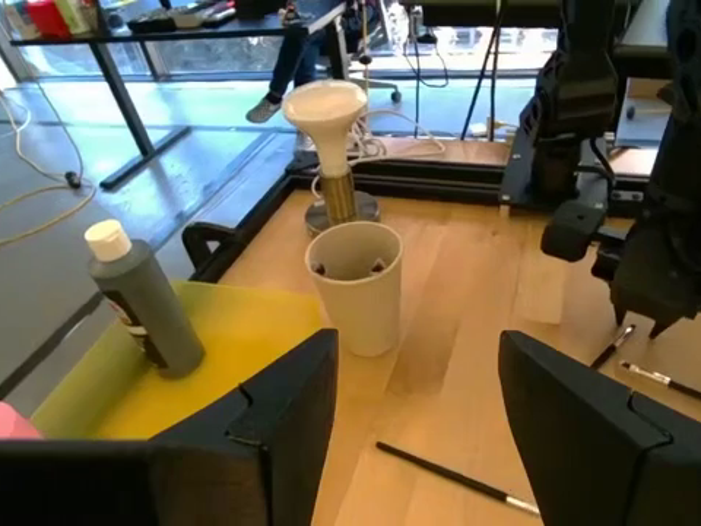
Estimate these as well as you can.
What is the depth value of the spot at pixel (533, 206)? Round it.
57 centimeters.
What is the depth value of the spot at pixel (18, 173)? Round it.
304 centimeters.
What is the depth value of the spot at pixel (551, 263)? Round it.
51 centimeters.
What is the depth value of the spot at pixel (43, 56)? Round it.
409 centimeters.
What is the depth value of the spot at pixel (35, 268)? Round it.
221 centimeters.
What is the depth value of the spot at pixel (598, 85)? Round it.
47 centimeters.
